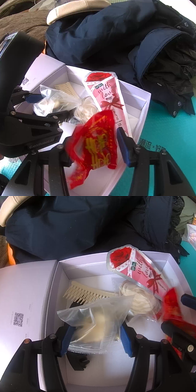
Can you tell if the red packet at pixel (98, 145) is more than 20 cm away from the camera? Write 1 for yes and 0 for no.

0

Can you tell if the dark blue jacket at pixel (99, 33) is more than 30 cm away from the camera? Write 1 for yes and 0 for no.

0

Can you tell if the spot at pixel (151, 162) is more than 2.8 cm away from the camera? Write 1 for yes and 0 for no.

1

